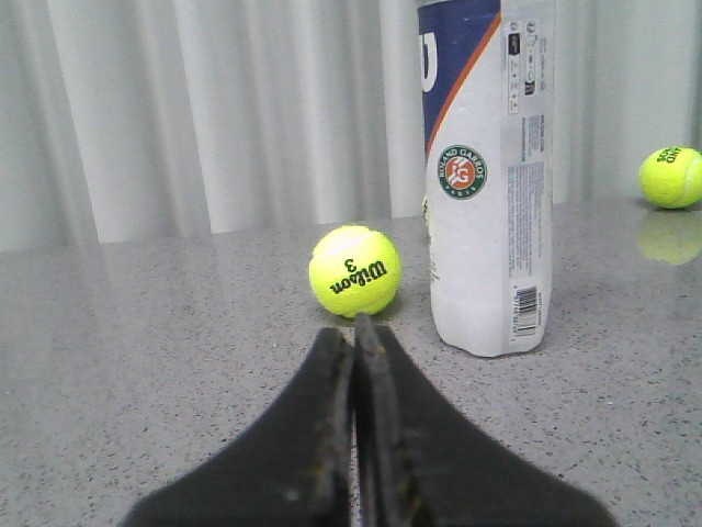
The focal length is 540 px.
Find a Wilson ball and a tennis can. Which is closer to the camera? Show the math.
Wilson ball: pixel (353, 271), depth ≈ 36.8 cm
Tennis can: pixel (485, 187), depth ≈ 29.1 cm
Compare the depths: 29.1 < 36.8
Answer: tennis can
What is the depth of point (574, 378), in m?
0.30
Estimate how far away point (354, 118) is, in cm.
65.6
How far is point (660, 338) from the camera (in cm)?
32.9
